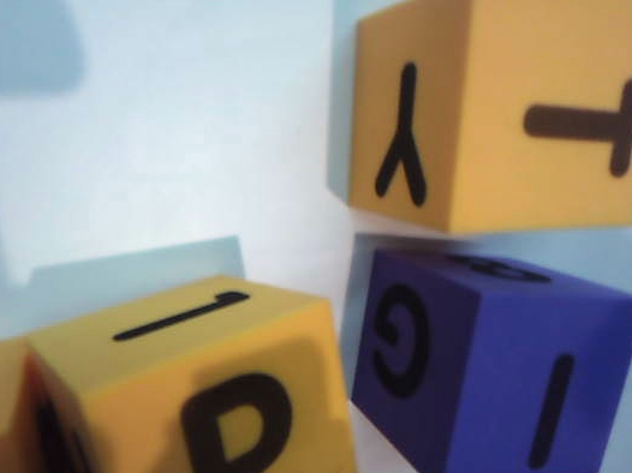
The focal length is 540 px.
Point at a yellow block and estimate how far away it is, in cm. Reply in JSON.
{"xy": [197, 393], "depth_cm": 9.6}
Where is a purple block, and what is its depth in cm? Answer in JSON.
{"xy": [495, 359], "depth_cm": 12.4}
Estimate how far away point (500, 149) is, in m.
0.110
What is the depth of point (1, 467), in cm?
9.2
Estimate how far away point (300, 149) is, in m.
0.148
